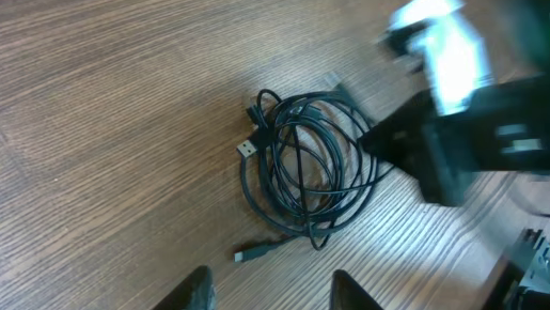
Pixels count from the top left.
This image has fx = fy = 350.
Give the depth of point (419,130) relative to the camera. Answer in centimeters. It's about 21.1 centimeters away.
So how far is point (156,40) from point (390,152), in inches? Around 8.2 inches, point to point.
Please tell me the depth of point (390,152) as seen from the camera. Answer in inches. It's roughly 11.4 inches from the lens.
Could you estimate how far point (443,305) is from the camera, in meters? 0.414 meters.
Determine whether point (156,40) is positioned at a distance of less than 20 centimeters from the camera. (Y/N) N
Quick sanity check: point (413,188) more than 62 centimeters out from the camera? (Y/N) N
